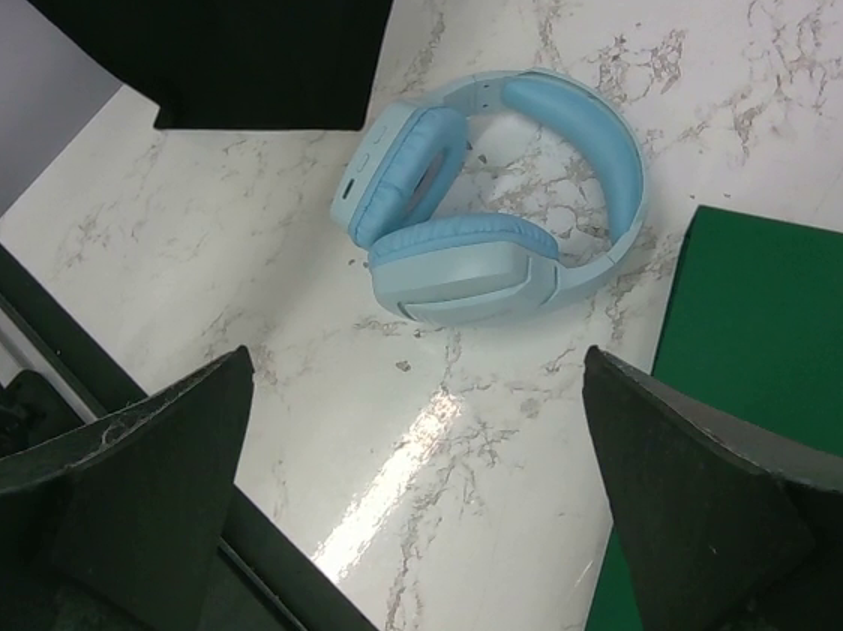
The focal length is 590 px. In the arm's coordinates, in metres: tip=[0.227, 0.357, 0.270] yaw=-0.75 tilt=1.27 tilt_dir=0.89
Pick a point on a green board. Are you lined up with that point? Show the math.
Green board: pixel (783, 334)
Where the gripper would land if lowered vertically: (511, 466)
Error right in the image ≈ 0.154 m
Error up in the image ≈ 0.055 m
Image right, in the arm's axes = (cos(yaw), sin(yaw)) = (cos(-0.75), sin(-0.75)) = (0.732, -0.682)
Image up, in the arm's axes = (-sin(yaw), cos(yaw)) = (0.682, 0.732)
Move = error right · image right + error up · image up = 0.154 · (0.732, -0.682) + 0.055 · (0.682, 0.732) = (0.150, -0.065) m
Target = tip + move = (0.227, 0.357) + (0.150, -0.065) = (0.377, 0.292) m
Distance to move = √(0.150² + (-0.065)²) = 0.163 m
Lined up (within 0.02 m)? 0.163 ≥ 0.02, so no
